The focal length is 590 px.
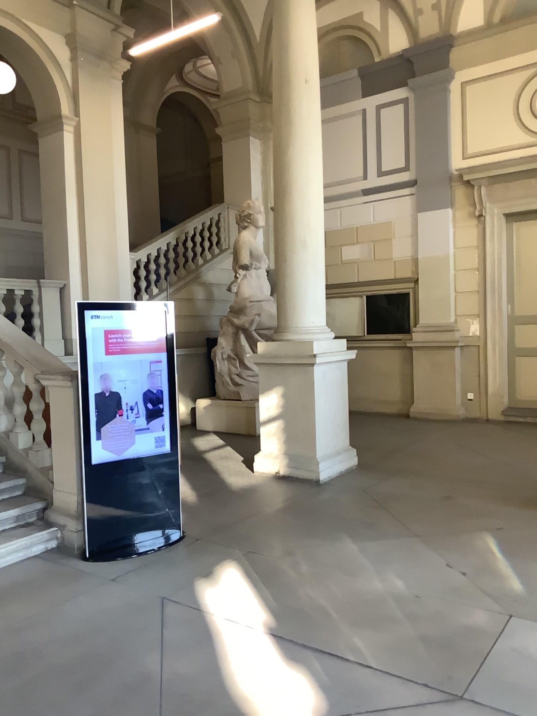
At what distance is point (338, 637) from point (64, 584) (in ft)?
5.87

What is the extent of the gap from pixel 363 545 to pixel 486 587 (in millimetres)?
945

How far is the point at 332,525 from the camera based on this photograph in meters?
4.64

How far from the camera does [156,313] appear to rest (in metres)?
4.59

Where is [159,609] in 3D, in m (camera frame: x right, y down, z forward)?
(-0.61, 1.46, 3.32)

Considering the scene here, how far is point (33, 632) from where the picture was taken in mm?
3117

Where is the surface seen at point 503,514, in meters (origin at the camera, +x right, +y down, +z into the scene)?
(1.87, 1.30, 4.69)

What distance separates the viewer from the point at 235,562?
396cm

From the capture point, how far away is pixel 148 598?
11.4 ft

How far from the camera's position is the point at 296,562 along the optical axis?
155 inches

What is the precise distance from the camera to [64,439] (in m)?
4.47

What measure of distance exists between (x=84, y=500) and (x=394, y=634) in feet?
7.70

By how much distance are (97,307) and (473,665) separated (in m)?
3.24

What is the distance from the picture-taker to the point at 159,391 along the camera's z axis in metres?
4.58

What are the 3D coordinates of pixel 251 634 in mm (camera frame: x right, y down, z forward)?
(-80, 1453, 3025)

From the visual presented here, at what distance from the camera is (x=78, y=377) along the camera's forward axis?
14.4 ft
